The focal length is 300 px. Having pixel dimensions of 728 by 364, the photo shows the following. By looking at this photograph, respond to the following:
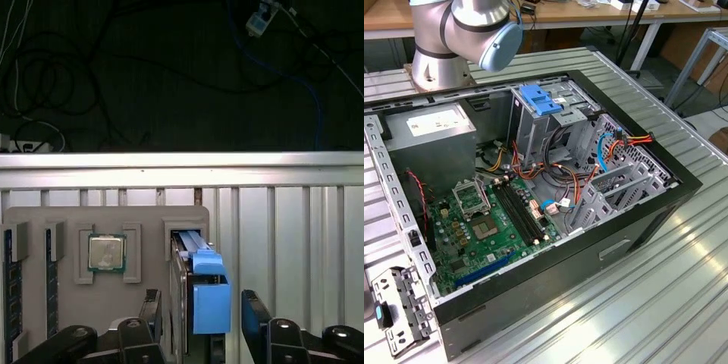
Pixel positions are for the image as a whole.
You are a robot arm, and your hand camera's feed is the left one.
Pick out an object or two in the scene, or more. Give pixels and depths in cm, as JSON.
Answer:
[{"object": "disk", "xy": [204, 281], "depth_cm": 15.8}, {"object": "grey tray", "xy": [56, 221], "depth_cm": 29.4}]

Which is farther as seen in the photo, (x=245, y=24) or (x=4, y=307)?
(x=245, y=24)

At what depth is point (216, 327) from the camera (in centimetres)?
15.6

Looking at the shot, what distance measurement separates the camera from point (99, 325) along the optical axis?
0.299m

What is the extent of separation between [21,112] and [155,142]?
51.8 centimetres

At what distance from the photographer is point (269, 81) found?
118.4 centimetres

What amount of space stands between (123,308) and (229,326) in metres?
0.173

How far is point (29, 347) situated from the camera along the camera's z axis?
292mm

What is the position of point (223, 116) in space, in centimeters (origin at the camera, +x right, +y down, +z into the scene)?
(16.2, -25.3, 117.5)

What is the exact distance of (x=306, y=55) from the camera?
1190 mm

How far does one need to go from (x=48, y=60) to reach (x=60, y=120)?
0.234 meters

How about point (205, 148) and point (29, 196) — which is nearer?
point (29, 196)

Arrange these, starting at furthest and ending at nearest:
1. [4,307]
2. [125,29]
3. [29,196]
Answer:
1. [125,29]
2. [29,196]
3. [4,307]

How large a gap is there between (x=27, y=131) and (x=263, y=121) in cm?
91.0

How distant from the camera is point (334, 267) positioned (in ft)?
1.067

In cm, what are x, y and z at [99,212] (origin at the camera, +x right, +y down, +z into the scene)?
(-8.2, 3.1, 29.9)

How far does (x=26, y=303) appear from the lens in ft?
0.963

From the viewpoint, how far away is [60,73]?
3.767 feet
